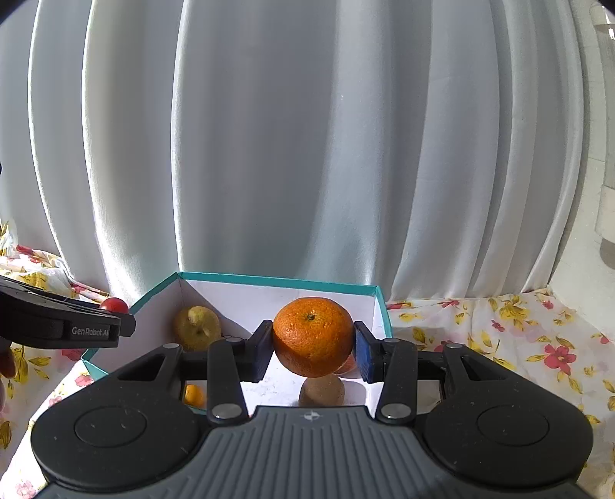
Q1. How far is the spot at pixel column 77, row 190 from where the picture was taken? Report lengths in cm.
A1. Roughly 36.7 centimeters.

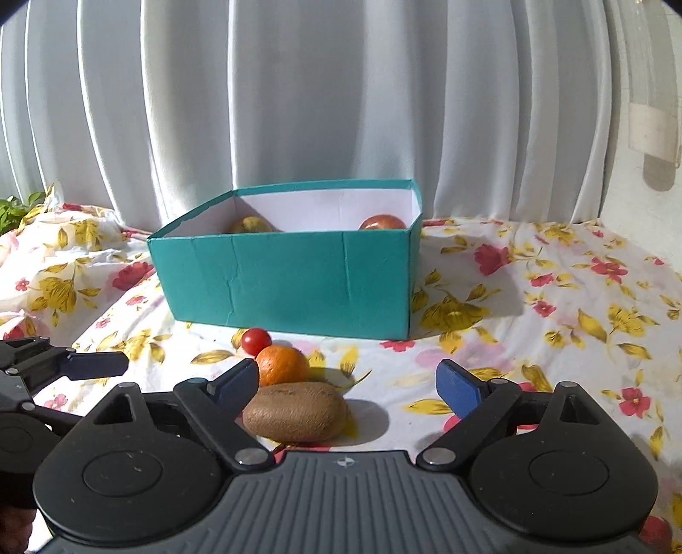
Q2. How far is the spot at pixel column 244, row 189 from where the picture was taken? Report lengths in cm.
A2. Roughly 46.1 centimeters.

